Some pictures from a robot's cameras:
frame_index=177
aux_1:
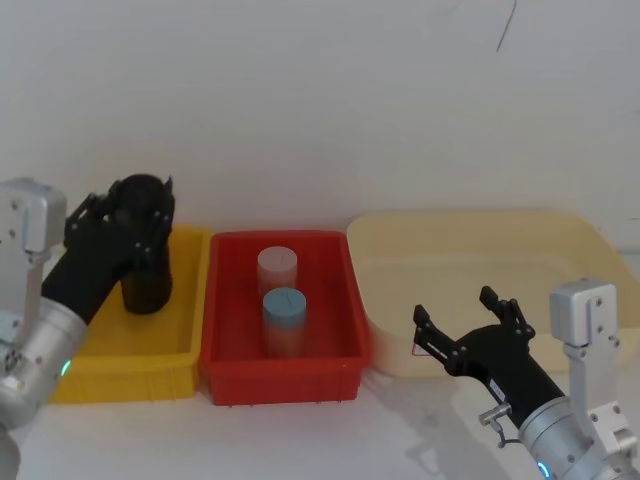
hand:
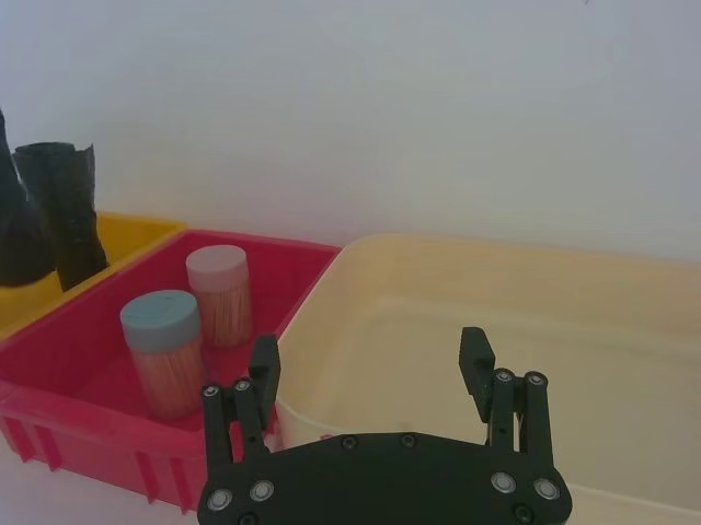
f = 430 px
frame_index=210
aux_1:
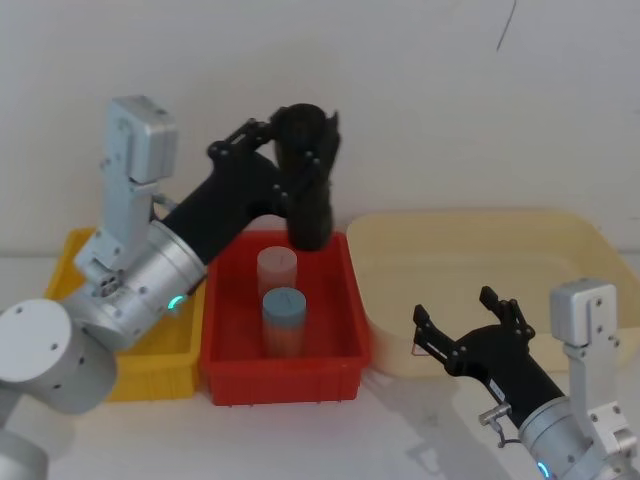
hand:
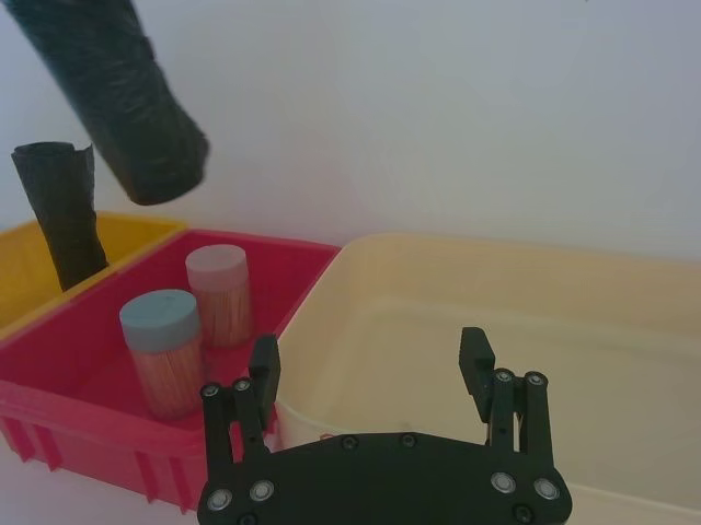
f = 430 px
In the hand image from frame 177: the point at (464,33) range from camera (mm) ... 331
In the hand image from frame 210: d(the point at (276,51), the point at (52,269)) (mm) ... 341
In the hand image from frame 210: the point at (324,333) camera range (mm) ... 350
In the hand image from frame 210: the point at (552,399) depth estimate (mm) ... 327
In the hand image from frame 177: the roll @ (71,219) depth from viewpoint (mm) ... 391
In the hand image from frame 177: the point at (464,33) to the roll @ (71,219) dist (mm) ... 376
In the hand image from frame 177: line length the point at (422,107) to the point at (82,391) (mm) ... 360
